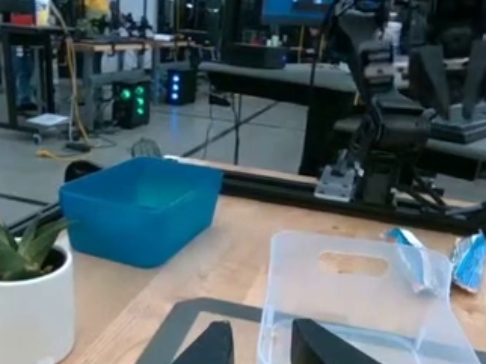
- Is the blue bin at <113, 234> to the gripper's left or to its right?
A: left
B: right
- A
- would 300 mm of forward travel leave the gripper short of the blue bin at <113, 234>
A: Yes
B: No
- A
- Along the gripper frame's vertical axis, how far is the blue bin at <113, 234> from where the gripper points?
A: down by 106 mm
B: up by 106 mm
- A
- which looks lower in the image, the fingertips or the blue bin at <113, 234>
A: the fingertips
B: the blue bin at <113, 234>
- A
